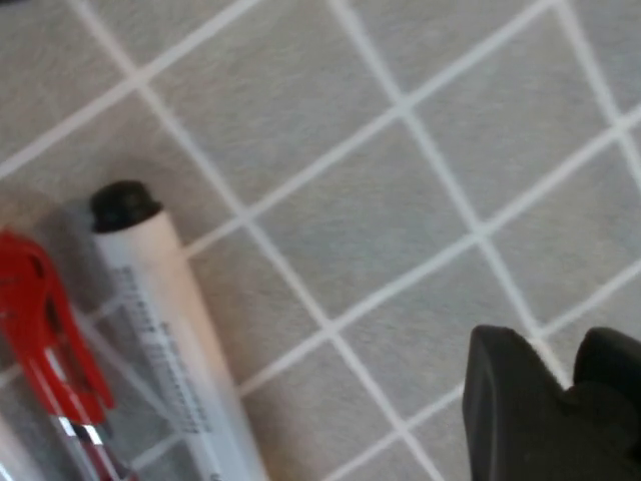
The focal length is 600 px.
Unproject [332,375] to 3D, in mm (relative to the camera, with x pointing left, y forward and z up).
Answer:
(-5, 160, -33)

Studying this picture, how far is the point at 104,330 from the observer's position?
14.4cm

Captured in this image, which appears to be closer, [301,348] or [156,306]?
[156,306]

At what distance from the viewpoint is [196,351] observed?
0.450ft

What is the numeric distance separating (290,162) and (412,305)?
49 millimetres

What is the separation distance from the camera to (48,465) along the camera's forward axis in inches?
5.97

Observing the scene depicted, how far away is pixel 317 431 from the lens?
0.163m

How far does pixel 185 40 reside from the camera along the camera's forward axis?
129 mm

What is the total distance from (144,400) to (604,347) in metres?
0.105

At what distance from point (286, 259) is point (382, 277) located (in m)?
0.025

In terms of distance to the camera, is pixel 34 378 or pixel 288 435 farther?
pixel 288 435

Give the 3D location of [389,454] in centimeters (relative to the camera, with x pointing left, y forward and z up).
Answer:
(-2.1, 17.1, -5.8)

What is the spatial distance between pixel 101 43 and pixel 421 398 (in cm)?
11.8

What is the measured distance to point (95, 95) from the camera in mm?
130

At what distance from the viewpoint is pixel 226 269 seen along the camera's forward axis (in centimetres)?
14.5

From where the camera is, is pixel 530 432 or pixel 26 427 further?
pixel 26 427

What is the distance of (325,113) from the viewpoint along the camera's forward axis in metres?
0.139

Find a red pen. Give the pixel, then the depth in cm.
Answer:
(44, 322), 13.2 cm
